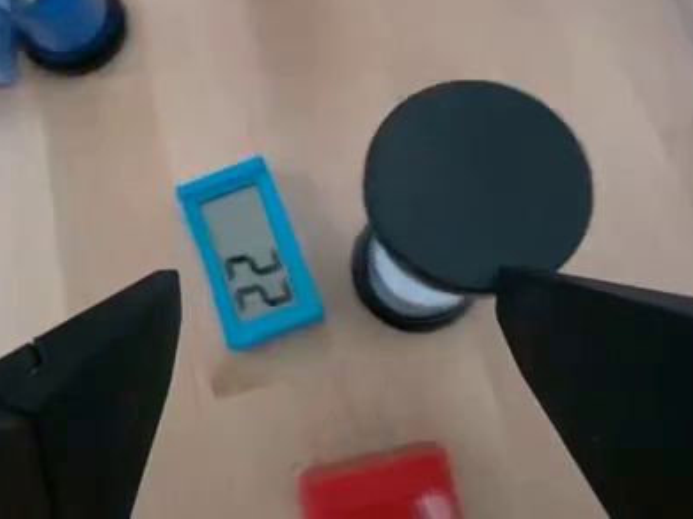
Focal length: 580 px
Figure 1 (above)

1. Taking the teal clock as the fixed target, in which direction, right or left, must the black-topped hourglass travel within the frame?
left
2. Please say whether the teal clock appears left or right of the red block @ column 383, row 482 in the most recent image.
left
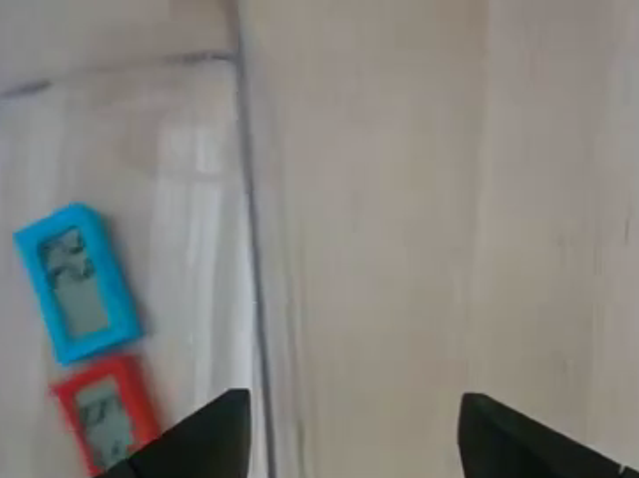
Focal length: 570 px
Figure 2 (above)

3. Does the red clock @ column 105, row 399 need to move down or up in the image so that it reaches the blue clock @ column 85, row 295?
up
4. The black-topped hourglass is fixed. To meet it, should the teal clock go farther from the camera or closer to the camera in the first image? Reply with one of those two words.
closer
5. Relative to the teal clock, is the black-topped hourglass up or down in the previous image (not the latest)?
up
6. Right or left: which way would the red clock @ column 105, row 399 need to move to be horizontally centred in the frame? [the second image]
right
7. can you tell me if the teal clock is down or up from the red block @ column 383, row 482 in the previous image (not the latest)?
up
